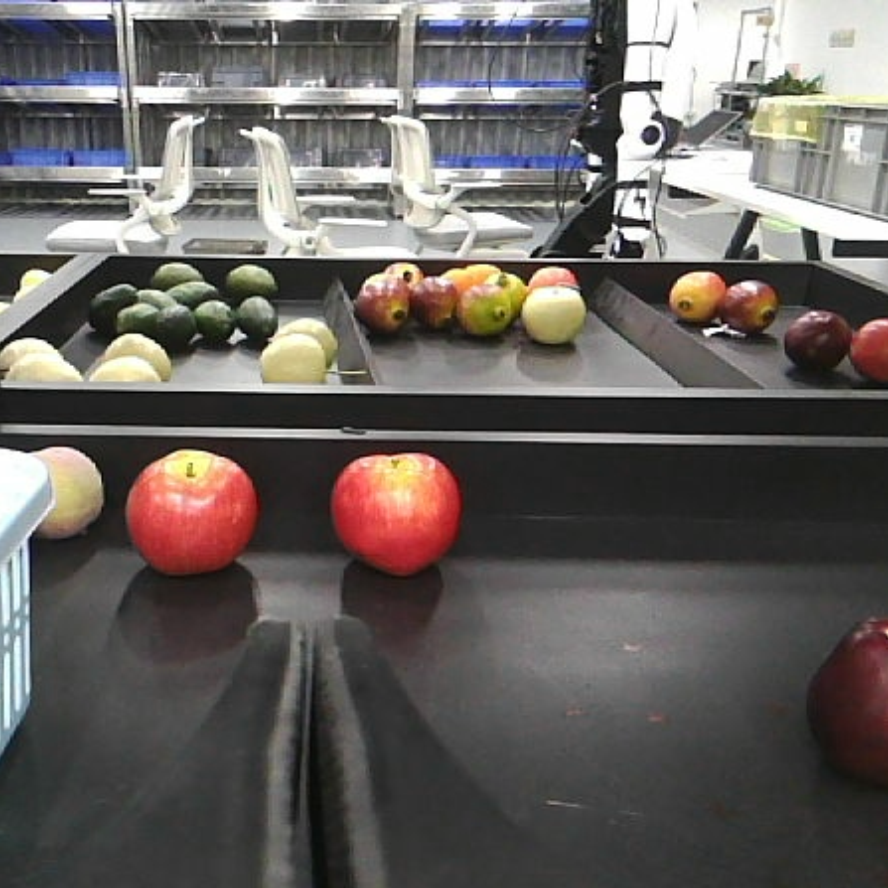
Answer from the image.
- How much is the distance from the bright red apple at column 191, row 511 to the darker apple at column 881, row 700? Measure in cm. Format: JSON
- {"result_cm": 42.9}
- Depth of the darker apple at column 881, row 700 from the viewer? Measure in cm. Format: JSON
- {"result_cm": 49.3}
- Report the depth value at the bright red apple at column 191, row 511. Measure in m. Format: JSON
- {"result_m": 0.699}
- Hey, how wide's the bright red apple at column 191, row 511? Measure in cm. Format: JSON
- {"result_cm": 9.6}
